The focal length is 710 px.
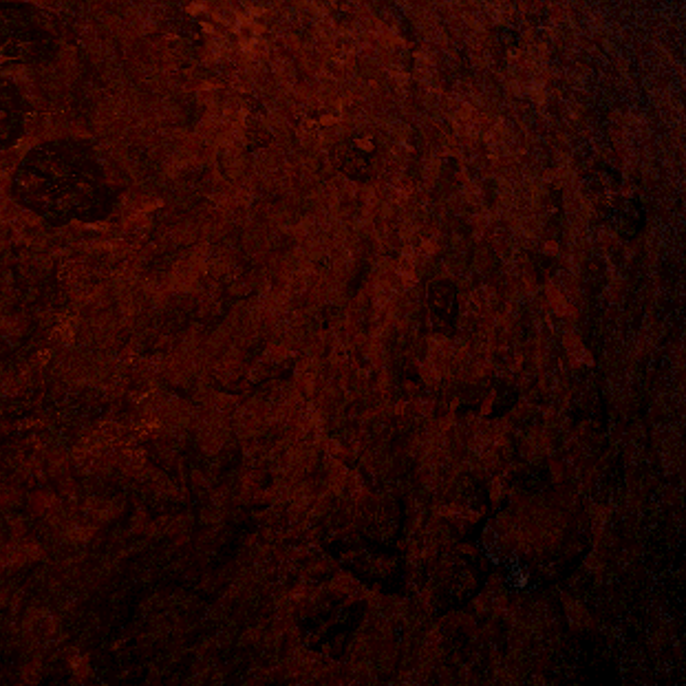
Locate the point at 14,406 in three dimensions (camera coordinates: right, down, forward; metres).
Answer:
(-0.66, 0.12, 1.59)

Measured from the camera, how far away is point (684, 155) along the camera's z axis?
8.64 ft

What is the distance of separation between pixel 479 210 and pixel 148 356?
1.12m

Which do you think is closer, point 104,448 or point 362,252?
point 104,448

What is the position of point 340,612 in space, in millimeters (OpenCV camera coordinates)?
(10, 626, 1808)

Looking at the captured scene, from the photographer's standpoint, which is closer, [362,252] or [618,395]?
[362,252]

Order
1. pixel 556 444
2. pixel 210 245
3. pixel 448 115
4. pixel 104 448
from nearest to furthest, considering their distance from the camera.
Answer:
pixel 104 448, pixel 210 245, pixel 556 444, pixel 448 115

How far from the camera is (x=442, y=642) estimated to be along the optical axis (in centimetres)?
189

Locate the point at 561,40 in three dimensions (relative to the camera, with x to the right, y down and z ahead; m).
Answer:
(0.86, -1.20, 2.58)

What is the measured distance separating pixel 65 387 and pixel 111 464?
19cm

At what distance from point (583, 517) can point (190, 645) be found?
1055mm

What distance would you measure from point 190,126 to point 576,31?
1675mm

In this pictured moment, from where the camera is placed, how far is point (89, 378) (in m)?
1.65

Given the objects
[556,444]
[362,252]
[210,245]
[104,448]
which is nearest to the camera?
[104,448]

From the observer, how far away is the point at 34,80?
5.72 ft

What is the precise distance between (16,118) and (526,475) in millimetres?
1618

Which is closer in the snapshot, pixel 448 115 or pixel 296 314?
pixel 296 314

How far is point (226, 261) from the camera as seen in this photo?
179cm

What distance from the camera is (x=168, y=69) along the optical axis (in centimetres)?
187

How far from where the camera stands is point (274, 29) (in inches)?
81.7

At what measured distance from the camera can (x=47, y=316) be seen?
1.63m

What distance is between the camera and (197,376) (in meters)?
1.73

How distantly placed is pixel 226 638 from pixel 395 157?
4.48ft
